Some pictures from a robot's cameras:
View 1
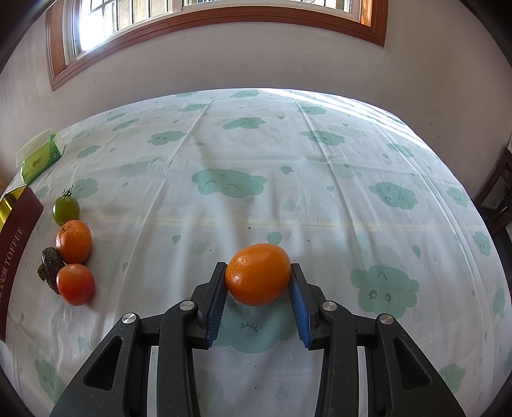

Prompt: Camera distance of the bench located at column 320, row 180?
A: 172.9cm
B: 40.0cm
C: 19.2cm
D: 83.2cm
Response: C

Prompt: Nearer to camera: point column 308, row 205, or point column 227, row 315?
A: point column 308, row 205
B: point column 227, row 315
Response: B

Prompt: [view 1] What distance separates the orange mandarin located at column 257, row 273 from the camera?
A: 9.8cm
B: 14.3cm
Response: A

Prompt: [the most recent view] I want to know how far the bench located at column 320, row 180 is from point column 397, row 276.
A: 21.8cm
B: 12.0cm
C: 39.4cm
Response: B

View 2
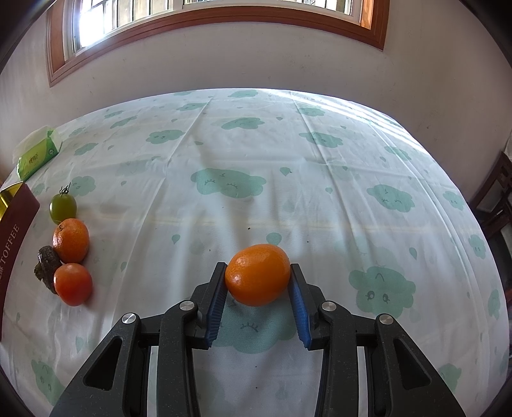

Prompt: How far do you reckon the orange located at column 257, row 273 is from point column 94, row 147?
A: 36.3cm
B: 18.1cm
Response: A

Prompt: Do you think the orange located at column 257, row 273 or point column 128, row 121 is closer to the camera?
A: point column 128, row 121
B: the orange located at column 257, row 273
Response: B

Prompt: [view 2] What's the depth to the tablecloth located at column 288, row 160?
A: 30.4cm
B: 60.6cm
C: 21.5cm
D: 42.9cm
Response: C

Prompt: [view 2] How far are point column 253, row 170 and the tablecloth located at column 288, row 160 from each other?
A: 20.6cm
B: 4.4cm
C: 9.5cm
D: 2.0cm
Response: B

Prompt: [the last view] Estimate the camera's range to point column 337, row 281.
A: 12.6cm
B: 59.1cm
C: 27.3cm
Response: A

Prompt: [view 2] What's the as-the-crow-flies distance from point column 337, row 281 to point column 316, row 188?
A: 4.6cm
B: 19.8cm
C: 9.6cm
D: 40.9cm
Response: C

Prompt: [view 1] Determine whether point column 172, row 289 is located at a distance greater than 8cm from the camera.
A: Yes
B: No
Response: A

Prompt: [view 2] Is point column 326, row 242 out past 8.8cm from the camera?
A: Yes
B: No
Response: A

